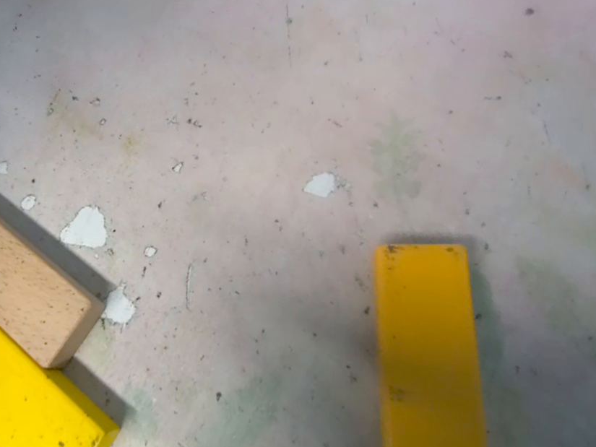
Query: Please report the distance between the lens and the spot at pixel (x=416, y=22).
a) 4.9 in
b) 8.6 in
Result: b)
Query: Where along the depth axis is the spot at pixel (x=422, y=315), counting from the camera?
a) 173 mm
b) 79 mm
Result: a)
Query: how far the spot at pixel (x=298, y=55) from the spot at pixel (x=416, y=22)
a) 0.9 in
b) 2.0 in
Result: b)
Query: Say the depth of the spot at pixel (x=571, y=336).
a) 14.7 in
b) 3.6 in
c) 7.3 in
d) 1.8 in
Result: c)
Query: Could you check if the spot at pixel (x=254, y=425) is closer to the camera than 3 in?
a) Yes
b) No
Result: b)
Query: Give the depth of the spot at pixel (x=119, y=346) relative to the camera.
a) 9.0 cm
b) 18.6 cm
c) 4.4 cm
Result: b)
